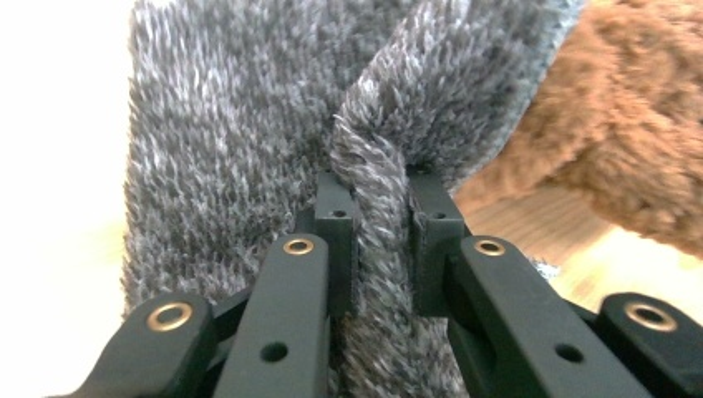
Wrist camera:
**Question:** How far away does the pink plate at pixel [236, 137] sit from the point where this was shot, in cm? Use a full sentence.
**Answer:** I don't see the pink plate anywhere in the frame.

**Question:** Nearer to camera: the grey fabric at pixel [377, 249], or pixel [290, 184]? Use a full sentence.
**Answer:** In this photo, of the grey fabric at pixel [377, 249] and pixel [290, 184], the one closer to the camera is the grey fabric at pixel [377, 249].

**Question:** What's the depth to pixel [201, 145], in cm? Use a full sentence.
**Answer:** Pixel [201, 145] sits 11.4 cm from the camera.

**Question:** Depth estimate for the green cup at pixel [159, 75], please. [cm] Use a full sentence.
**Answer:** I can't see the green cup here.

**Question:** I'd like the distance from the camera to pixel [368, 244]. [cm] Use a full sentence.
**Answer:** The depth of pixel [368, 244] is 8.9 cm.

